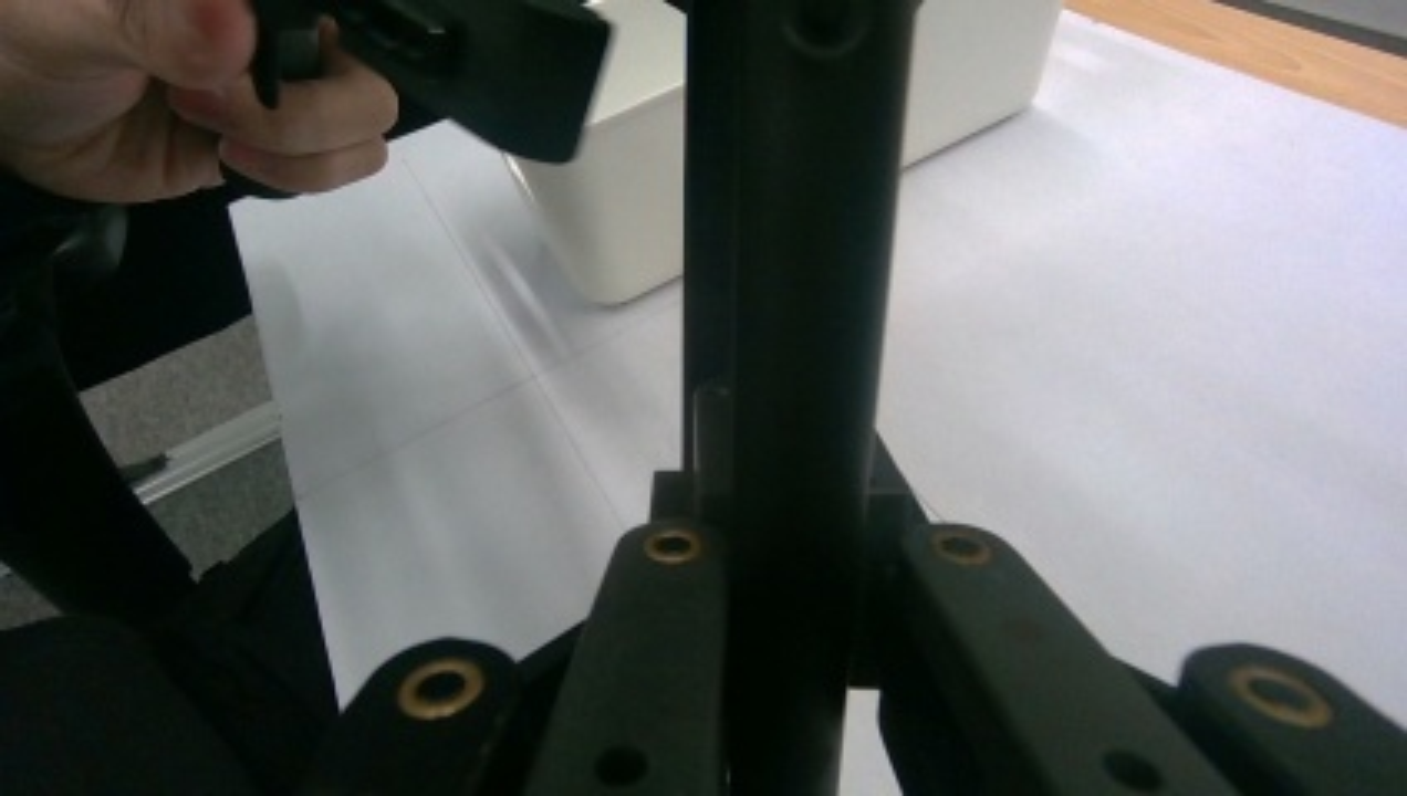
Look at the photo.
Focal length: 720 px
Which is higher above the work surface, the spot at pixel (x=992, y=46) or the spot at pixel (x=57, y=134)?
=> spot at pixel (x=57, y=134)
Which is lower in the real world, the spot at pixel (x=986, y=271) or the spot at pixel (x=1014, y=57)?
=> spot at pixel (x=986, y=271)
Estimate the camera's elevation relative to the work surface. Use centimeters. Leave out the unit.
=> 22.5
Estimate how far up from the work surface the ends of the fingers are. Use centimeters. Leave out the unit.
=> 13.3
